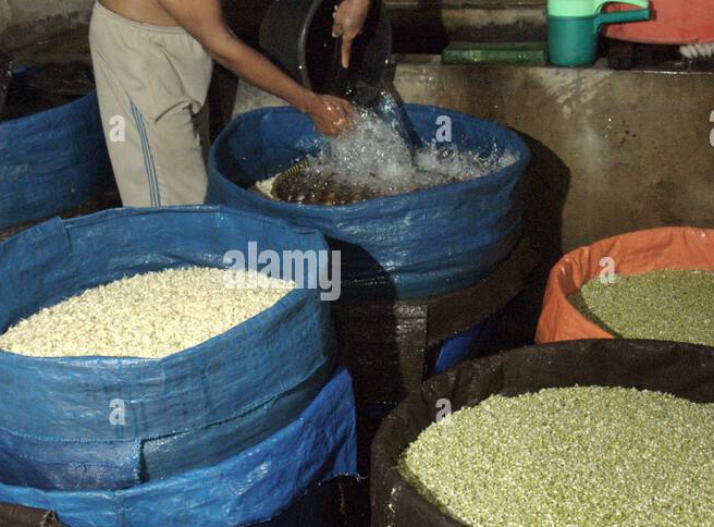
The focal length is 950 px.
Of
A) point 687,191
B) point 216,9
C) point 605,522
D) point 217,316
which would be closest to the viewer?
point 605,522

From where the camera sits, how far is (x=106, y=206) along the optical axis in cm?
353

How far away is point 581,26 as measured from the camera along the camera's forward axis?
3369 millimetres

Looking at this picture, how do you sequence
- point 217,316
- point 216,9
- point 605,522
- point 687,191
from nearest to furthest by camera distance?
point 605,522, point 217,316, point 216,9, point 687,191

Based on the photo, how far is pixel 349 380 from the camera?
7.07 feet

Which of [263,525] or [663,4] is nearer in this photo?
[263,525]

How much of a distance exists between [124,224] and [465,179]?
41.8 inches

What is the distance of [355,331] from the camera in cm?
272

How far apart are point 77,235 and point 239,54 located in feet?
2.37

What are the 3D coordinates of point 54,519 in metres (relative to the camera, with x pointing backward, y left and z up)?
(-1.77, 0.58, -0.49)

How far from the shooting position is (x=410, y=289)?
2714mm

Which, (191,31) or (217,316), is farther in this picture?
(191,31)

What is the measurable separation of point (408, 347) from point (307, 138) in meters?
1.05

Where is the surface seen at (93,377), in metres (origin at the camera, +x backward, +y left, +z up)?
(-1.76, 0.50, -0.21)

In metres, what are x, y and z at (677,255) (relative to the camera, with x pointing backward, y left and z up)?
(-3.13, -1.01, 0.02)

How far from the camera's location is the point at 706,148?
337cm

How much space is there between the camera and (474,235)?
2738 millimetres

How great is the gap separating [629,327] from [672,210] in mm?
941

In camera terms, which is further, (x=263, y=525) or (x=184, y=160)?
(x=184, y=160)

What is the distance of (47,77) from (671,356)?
8.06ft

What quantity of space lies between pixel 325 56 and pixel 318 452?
169cm

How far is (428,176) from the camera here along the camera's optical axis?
299 cm

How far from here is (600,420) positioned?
6.84 feet
